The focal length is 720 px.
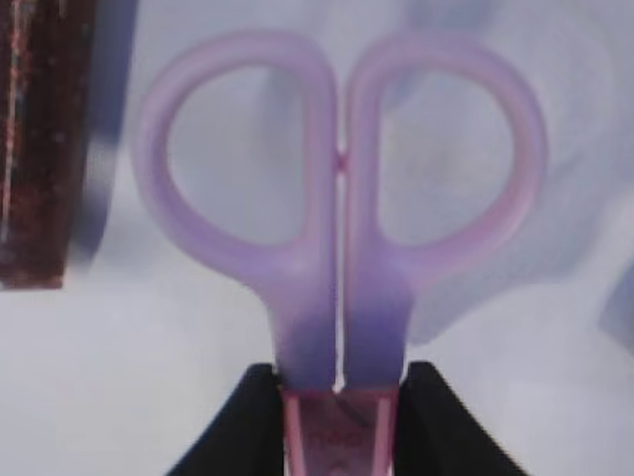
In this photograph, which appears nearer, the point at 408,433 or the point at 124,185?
the point at 408,433

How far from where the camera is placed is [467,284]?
131mm

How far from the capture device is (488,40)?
0.354 ft

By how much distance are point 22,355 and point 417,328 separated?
0.080 m

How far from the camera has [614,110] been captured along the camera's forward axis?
112 mm

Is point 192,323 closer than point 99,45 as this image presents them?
No

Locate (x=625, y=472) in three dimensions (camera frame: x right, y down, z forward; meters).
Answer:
(0.065, 0.049, 0.151)

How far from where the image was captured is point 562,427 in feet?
0.482

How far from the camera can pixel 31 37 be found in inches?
4.07

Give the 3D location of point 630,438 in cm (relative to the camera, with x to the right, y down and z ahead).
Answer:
(6.4, 4.1, 14.6)

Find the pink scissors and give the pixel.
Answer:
[340, 185]

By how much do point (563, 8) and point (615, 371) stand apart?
71 millimetres

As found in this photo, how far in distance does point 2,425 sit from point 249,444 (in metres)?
0.093

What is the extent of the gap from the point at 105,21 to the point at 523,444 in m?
0.113

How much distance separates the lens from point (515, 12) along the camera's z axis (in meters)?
0.105

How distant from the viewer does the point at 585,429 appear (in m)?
0.146

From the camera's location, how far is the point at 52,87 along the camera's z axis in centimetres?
10.8

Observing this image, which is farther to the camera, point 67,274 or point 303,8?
point 67,274
